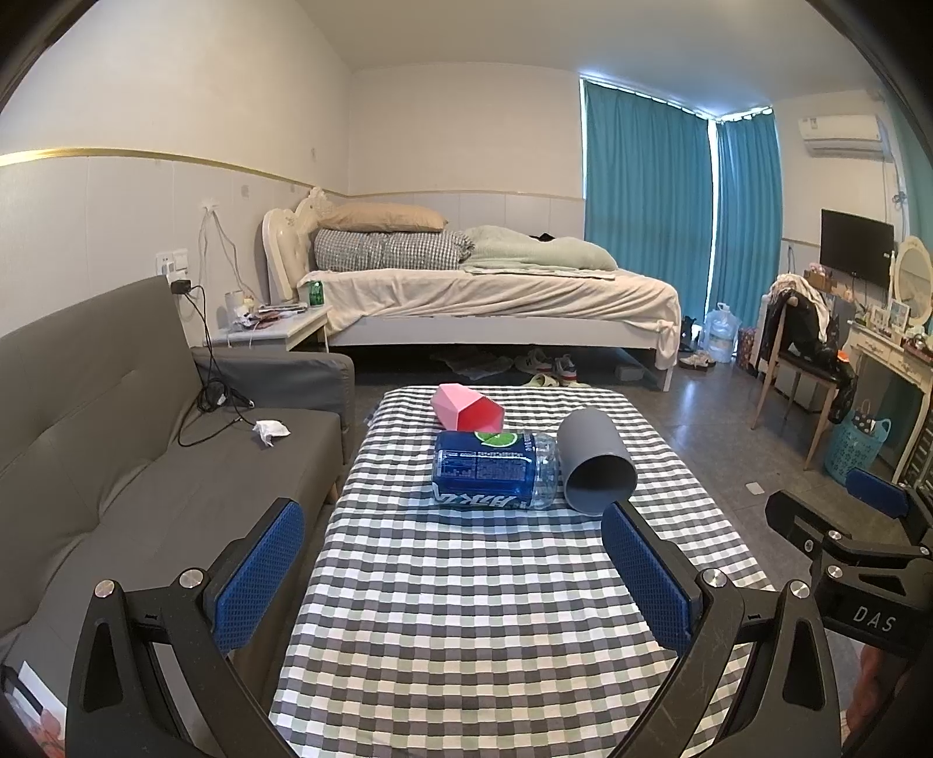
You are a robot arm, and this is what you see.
Quick question, how long is the blue plastic bottle at column 507, row 469 in meters? Number only.

0.113

How wide is the blue plastic bottle at column 507, row 469 where the fingers would close on it in meters? Number only.

0.067

